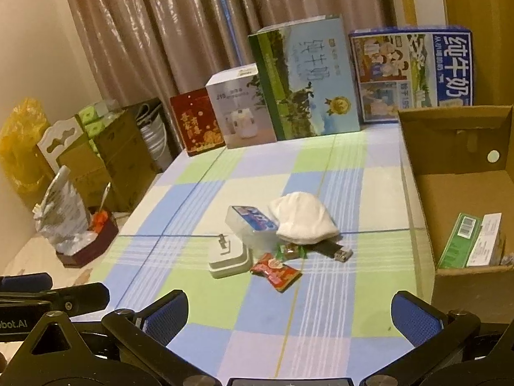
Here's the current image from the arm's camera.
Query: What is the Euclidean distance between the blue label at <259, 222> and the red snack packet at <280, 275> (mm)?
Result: About 93mm, straight-line.
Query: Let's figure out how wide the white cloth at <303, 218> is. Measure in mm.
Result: roughly 76mm
